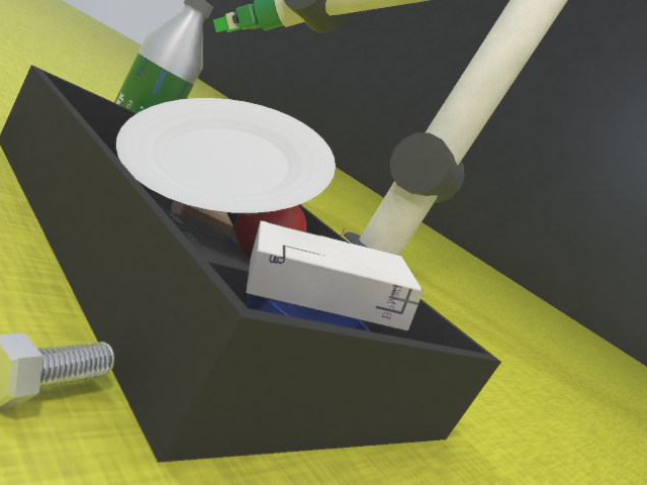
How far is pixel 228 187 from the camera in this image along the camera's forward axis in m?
0.434

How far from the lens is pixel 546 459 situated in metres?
0.505

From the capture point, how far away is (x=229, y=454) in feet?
0.823

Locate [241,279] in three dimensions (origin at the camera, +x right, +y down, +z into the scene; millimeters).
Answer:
(-65, 29, 419)

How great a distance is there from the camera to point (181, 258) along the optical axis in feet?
0.803

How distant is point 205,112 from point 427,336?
0.291 metres

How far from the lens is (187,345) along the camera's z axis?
8.95 inches

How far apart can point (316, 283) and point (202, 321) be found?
12.8 centimetres

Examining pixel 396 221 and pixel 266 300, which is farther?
pixel 396 221

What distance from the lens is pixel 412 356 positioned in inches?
12.29

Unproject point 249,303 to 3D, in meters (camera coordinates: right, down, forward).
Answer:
(-0.051, 0.042, 0.364)

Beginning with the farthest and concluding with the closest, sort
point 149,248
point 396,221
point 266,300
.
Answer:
point 396,221 → point 266,300 → point 149,248

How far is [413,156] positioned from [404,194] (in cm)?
6.0

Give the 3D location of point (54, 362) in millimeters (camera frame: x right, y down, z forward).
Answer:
(-110, 49, 213)

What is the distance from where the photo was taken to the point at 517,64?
0.789m

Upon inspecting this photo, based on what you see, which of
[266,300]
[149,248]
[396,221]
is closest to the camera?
[149,248]

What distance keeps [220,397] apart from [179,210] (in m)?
0.328

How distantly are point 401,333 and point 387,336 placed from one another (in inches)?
6.32

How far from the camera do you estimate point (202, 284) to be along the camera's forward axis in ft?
0.755

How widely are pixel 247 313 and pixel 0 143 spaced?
0.372 metres

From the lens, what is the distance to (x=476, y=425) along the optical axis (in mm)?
482

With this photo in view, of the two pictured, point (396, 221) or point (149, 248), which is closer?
point (149, 248)
